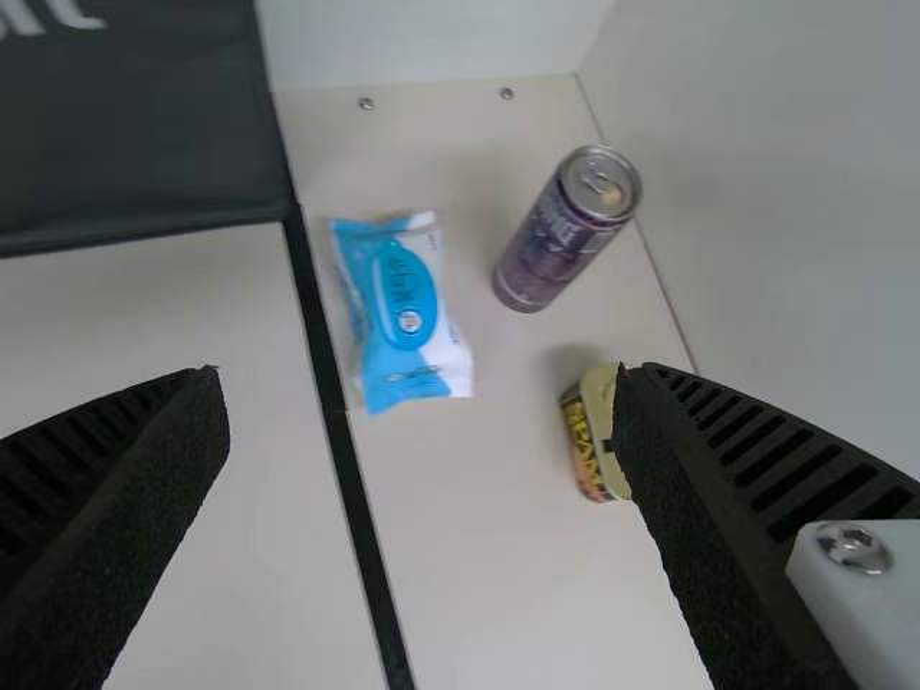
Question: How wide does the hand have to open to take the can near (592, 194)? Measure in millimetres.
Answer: 53 millimetres

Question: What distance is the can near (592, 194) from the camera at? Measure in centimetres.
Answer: 34.6 centimetres

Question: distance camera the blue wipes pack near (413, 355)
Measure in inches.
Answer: 15.6 inches

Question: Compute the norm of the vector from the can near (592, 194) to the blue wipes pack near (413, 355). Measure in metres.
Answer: 0.160 metres

